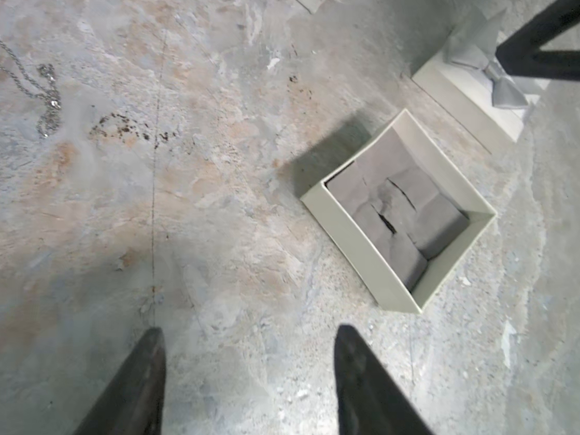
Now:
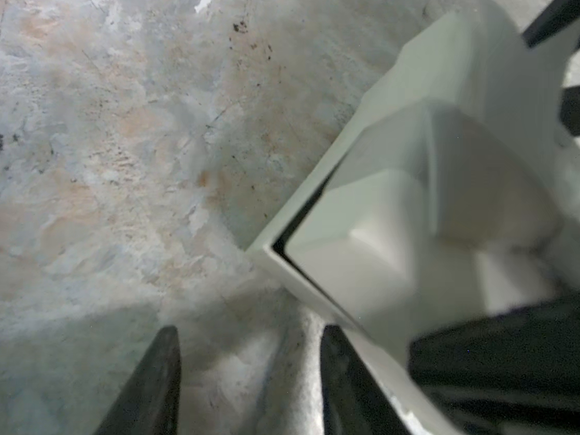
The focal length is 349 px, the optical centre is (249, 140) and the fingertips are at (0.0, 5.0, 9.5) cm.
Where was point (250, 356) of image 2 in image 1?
[303, 259]
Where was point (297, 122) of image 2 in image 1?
[326, 135]
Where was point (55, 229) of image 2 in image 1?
[198, 185]
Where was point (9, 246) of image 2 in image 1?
[175, 191]
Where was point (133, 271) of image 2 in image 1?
[240, 209]
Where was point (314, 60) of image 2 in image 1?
[336, 100]
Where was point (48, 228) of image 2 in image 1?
[194, 184]
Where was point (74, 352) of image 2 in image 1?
[212, 248]
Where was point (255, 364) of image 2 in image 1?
[306, 263]
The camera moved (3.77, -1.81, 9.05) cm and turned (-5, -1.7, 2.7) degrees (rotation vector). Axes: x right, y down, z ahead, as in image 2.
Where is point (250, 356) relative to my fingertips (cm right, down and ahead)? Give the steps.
Match in image 1: (303, 259)
Lens distortion: small
Without the rotation = (303, 259) rotated by (5, 1.7, -2.7) degrees = (317, 224)
Shift in y = 224 - 356 = -132 px
Pixels from centre = 224 - 140 = 84 px
Depth = (focal length * move down - pixels from centre * move ahead) / shift = (349 * (-1.81) - 84 * 9.05) / (-132) = (-631.69 - 760.2) / (-132) = -1391.89 / (-132) = 10.5 cm
Right of the camera ~ 0.1 cm
Down from the camera ~ 6.1 cm
From the fingertips = (right, down, depth) - fingertips = (0.1, 6.1, 10.5) - (0.0, 5.0, 9.5) = (0.1, 1.1, 1.0) cm
Between the fingers? maybe
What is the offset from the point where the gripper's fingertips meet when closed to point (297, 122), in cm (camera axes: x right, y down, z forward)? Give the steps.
Match in image 1: (326, 135)
Lens distortion: small
Without the rotation = (326, 135) rotated by (5, 1.7, -2.7) degrees = (336, 100)
Shift in x = 336 - 297 = 39 px
Pixels from centre = 336 - 249 = 87 px
Depth = (focal length * move right - pixels from centre * move ahead) / shift = (349 * 3.77 - 87 * 9.05) / 39 = (1315.73 - 787.35) / 39 = 528.38 / 39 = 13.5 cm
Right of the camera = (x - centre x) * depth / focal length = (297 - 249) * 13.5 / 349 = 1.9 cm
Down from the camera = (y - centre y) * depth / focal length = (122 - 140) * 13.5 / 349 = -0.7 cm
From the fingertips = (right, down, depth) - fingertips = (1.9, -0.7, 13.5) - (0.0, 5.0, 9.5) = (1.9, -5.7, 4.0) cm
Between the fingers? no
